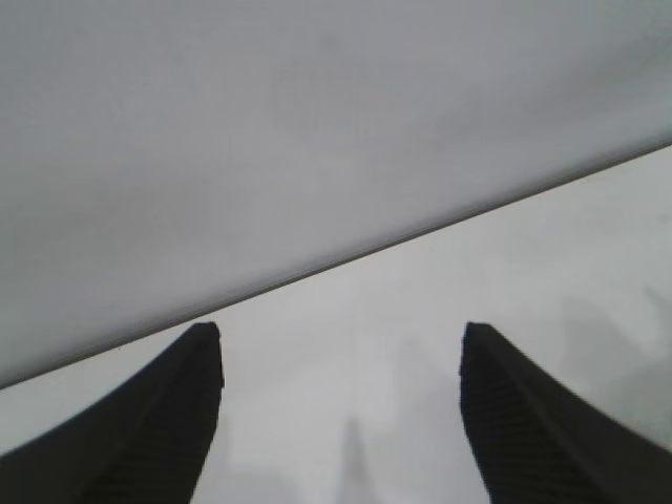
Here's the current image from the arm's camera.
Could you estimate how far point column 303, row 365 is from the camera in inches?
~14.1 in
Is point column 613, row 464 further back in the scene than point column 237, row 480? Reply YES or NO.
NO
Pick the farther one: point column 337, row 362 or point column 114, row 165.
Point column 337, row 362
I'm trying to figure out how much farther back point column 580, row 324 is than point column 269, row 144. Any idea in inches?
~2.4 in
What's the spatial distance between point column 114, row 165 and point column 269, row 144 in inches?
~3.3 in
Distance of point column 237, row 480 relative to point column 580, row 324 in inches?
~9.7 in
